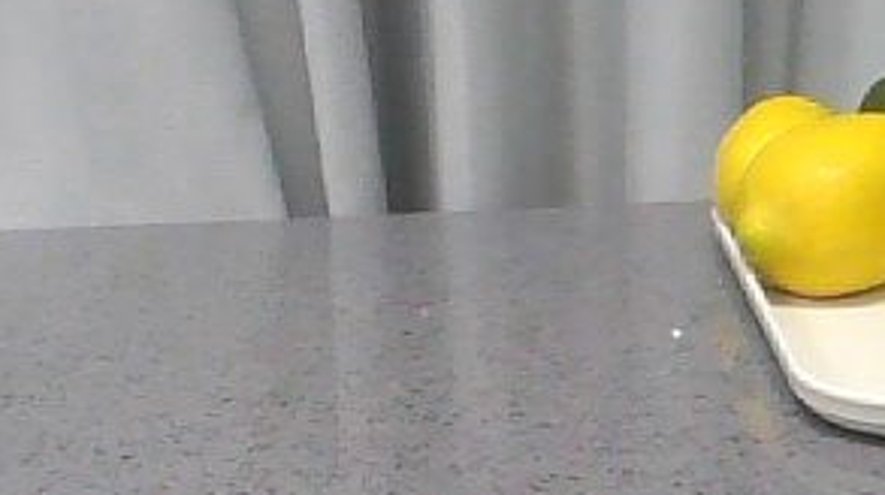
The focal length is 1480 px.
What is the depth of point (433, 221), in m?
0.696
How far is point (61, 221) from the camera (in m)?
0.736
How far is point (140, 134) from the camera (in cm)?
71.5
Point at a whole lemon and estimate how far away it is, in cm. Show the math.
Position in the image: (847, 197)
Edge pixels: (841, 116), (841, 294)
Span in the image = 294 - 116 = 178 px
True span ≈ 6.3 cm
Depth = focal length × true span / span in the image = 1480 × 6.3 / 178 = 52.4 cm
